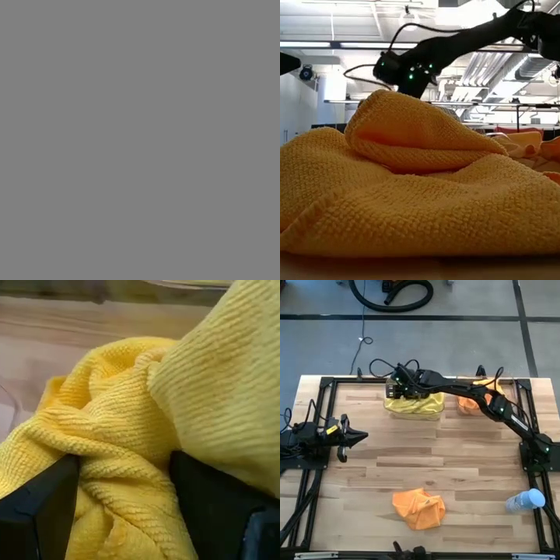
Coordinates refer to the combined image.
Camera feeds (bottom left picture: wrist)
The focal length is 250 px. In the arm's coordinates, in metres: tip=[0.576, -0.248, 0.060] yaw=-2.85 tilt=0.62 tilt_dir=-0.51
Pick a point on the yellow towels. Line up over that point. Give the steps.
Yellow towels: at (225, 405)
Spot straight below the gripper: (129, 463)
Gap right in the picture ≈ 0.039 m
Gap up in the picture ≈ 0.021 m
Picture right, in the arm's axes = (cos(yaw), sin(yaw)) = (cos(-2.85), sin(-2.85)) = (-0.958, -0.287)
Picture up, in the arm's axes = (-sin(yaw), cos(yaw)) = (0.287, -0.958)
Move = gap right × picture right + gap up × picture up = 0.039 × (-0.958, -0.287) + 0.021 × (0.287, -0.958) = (-0.031, -0.031) m
Goal = tip + move = (0.576, -0.248) + (-0.031, -0.031) = (0.545, -0.279) m
Distance to move = √((-0.031)² + (-0.031)²) = 0.044 m
Already lined up (within 0.02 m)? 0.044 ≥ 0.02, so no
